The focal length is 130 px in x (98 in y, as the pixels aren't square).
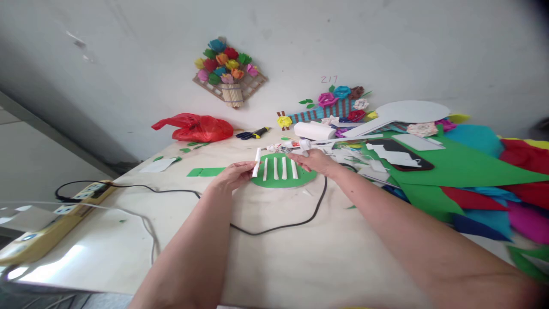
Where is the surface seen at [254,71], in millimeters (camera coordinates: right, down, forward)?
(-55, -398, 491)

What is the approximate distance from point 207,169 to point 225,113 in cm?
42.9

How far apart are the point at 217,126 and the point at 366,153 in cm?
57.7

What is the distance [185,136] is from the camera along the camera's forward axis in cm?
60.0

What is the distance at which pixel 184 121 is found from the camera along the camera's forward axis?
623 millimetres

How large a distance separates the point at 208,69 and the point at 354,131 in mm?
615

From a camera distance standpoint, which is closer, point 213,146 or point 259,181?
point 259,181

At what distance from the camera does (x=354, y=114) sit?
23.18 inches

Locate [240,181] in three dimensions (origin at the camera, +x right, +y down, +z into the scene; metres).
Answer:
(-0.073, 0.094, 0.339)

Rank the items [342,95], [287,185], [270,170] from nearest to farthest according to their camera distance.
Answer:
[287,185] < [270,170] < [342,95]

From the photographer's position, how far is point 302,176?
1.182 ft

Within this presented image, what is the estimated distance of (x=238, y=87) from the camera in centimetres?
55.7

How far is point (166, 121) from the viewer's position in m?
0.604

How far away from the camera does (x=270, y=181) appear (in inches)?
13.83

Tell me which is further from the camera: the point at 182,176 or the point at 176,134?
the point at 176,134

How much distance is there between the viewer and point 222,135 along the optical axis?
0.621 meters

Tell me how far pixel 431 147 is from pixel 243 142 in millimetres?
603

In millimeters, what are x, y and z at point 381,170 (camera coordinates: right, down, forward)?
(279, 56, 336)

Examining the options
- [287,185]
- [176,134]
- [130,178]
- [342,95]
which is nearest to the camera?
[287,185]

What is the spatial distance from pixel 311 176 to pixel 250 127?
498 mm

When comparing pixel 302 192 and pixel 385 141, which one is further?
pixel 385 141

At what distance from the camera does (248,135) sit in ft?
2.098

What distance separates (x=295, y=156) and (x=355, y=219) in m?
0.193
